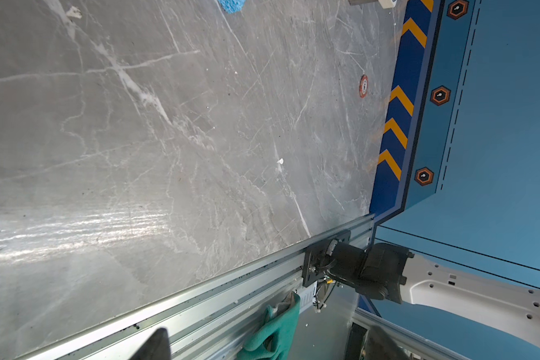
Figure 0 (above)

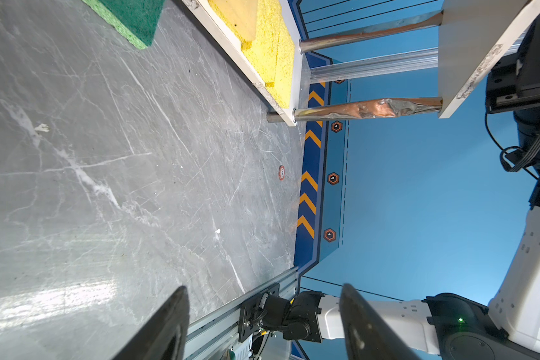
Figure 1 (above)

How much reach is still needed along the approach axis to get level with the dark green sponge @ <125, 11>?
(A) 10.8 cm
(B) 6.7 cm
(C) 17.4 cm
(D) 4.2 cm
(C) 17.4 cm
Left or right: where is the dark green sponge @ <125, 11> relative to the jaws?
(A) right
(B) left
(B) left
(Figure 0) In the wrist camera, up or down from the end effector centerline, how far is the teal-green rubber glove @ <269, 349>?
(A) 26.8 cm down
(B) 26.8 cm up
(A) 26.8 cm down
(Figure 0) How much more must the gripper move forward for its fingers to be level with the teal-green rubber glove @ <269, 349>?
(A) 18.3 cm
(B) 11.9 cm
(A) 18.3 cm
